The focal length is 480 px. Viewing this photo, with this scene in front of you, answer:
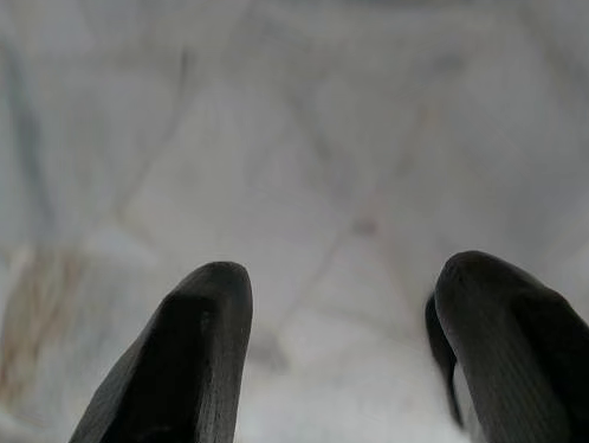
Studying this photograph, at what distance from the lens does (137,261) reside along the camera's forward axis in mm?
790

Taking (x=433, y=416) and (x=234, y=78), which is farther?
(x=234, y=78)

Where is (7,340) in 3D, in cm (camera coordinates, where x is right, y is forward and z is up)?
(-48.5, 82.0, -20.2)

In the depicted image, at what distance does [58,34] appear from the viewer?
0.871m

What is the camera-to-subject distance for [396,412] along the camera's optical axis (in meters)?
0.657

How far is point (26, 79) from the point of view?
0.874 meters

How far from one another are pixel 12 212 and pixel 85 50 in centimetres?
30.9

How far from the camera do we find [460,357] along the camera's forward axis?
0.092 meters

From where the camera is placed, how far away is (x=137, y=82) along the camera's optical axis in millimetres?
836

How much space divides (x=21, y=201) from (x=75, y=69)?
24.8 cm

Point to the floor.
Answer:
[285, 101]

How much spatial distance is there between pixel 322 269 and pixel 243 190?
18.5 cm

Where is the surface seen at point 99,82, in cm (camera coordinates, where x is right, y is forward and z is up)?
(-33.4, 84.8, 23.8)

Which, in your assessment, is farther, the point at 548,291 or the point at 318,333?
the point at 318,333

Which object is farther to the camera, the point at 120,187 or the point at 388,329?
the point at 120,187

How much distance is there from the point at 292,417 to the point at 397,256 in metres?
0.279

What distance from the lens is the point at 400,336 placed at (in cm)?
66.2

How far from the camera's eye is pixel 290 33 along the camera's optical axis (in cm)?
80.4
